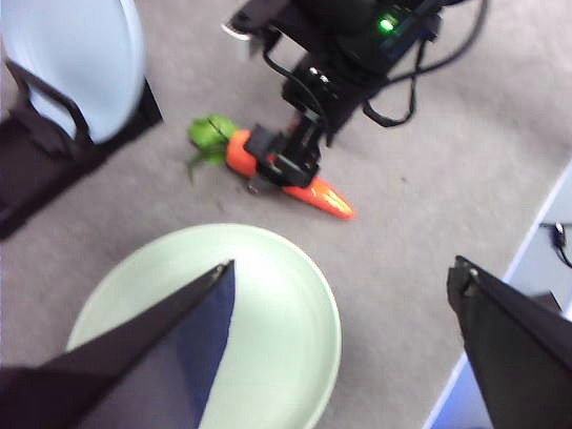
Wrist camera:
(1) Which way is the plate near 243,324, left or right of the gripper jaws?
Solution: left
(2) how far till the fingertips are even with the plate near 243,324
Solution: around 20.4 cm
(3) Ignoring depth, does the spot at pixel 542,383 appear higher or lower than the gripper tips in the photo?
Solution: lower
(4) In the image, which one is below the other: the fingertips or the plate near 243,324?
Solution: the plate near 243,324
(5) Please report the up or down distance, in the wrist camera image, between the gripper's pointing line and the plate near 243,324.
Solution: down: 17.4 cm
